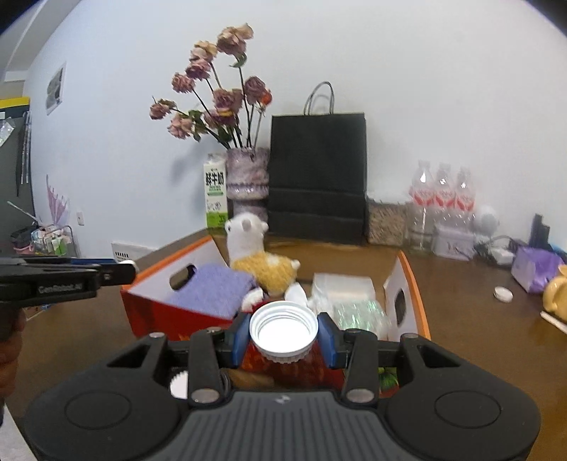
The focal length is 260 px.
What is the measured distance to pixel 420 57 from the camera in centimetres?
50.8

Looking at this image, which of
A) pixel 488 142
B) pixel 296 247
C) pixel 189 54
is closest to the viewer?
pixel 296 247

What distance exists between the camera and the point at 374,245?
0.644 meters

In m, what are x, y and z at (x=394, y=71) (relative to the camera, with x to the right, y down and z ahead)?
(0.309, -0.515, 0.556)

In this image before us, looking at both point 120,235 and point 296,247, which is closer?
point 296,247

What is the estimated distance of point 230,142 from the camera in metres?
0.719

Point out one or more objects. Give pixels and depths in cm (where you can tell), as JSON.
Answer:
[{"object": "purple cloth", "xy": [212, 287], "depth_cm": 33.9}, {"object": "crumpled clear bottle", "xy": [358, 312]}, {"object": "box", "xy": [413, 283], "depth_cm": 27.8}, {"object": "loose white cap", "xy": [503, 294], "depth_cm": 35.3}, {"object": "tissue pack", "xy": [341, 285], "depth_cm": 34.7}]

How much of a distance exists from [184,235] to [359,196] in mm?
710

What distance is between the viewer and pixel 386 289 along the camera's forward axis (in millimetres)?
396

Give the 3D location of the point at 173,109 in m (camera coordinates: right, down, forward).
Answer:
(-0.333, -0.444, 0.659)

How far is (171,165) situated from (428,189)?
0.898 metres

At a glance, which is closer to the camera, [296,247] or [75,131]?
[296,247]

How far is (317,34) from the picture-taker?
1.904 feet

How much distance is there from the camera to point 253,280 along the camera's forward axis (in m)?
0.377

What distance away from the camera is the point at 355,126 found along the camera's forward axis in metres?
0.560

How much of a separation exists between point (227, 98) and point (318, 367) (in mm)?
605

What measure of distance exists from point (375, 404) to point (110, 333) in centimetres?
36.8

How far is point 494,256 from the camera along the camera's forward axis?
0.512 metres
